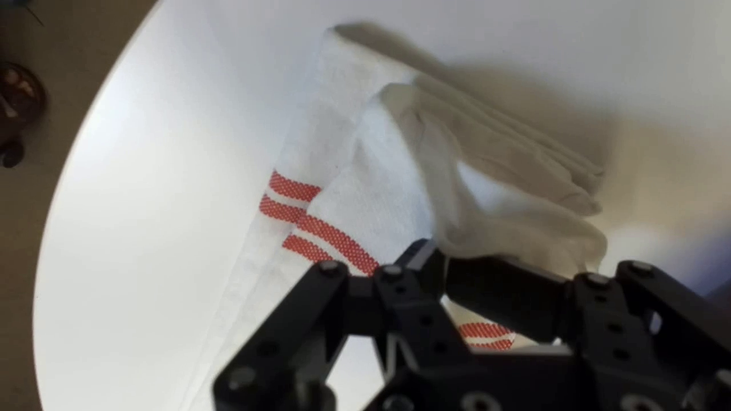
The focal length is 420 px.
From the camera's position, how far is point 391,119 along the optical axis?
163mm

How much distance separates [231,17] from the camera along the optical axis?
7.11 inches

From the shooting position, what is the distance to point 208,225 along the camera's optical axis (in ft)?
0.74

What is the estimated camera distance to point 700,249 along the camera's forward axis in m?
0.20

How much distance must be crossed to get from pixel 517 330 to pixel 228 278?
0.18 m

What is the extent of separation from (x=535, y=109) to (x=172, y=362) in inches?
10.31

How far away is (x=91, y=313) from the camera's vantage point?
0.26 meters

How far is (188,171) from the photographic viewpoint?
0.21 meters

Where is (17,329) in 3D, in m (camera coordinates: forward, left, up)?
(1.366, 1.128, -0.401)

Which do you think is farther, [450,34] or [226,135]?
[226,135]

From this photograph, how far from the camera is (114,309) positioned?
0.845ft

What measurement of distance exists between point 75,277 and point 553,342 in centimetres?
26.6

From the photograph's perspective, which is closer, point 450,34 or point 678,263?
point 450,34

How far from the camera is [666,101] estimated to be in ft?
0.58

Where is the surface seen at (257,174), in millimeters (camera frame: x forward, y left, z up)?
(210, 54, 16)

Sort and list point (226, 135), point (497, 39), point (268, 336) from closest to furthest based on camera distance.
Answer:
point (268, 336)
point (497, 39)
point (226, 135)

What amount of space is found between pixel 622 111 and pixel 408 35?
98mm

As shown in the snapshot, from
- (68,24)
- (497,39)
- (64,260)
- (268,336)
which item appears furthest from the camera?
(68,24)

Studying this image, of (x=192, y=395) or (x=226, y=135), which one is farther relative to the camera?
(x=192, y=395)

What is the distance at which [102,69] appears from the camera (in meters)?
1.02

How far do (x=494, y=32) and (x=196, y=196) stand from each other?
0.16 meters

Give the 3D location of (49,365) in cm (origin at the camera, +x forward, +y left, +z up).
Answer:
(28.5, 21.4, -10.8)

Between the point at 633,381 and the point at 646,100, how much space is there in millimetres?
146
